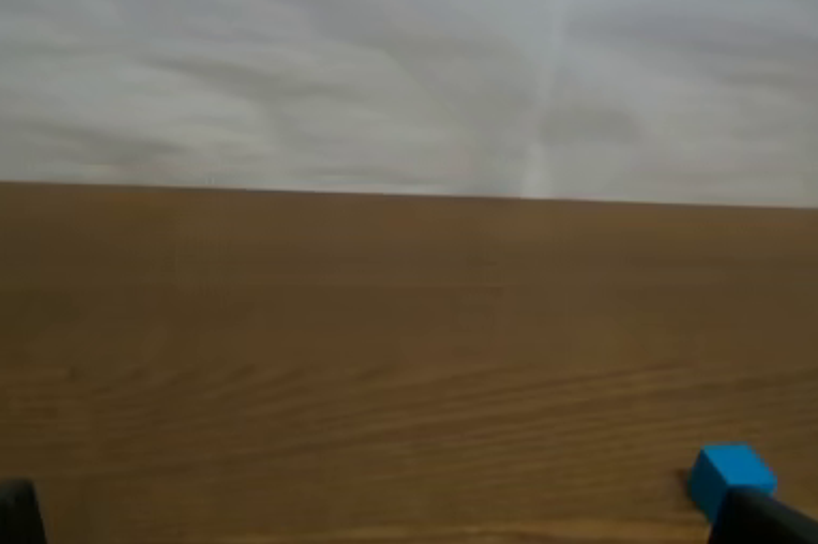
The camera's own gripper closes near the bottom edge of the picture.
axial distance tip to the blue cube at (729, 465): 19.8 cm
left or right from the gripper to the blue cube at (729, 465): Right
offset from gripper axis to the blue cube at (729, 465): Right: 16.3 cm / down: 16.0 cm
